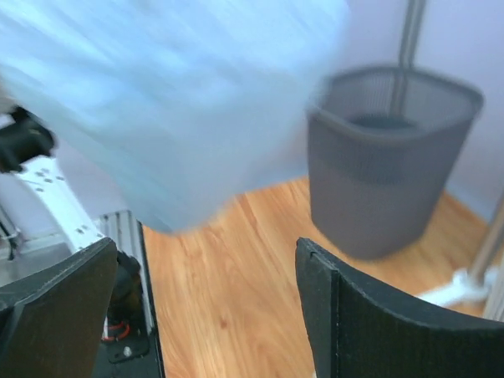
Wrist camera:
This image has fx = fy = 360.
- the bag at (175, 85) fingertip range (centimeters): 7.6
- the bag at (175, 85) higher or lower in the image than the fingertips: higher
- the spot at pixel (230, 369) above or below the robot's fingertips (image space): below
